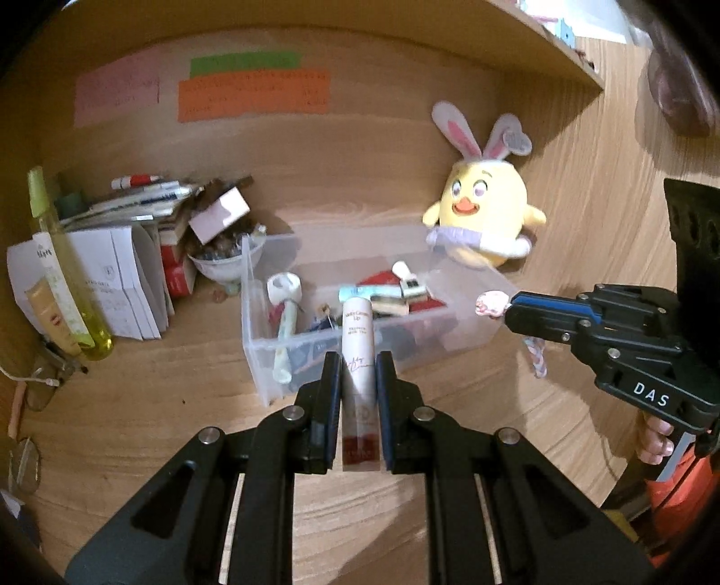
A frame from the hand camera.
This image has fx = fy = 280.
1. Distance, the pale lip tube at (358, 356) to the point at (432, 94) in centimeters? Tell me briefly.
Best guess: 42.9cm.
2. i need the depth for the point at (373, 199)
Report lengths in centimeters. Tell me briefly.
Roughly 43.2cm.
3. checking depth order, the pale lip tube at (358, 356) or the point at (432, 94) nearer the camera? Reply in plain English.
The pale lip tube at (358, 356), by the look of it.
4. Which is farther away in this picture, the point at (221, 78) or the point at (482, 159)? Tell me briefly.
Probably the point at (482, 159).
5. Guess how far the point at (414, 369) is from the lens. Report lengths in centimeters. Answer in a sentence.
It's about 25.7cm away.
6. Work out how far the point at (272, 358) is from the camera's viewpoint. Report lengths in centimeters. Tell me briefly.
Somewhere near 17.6cm.
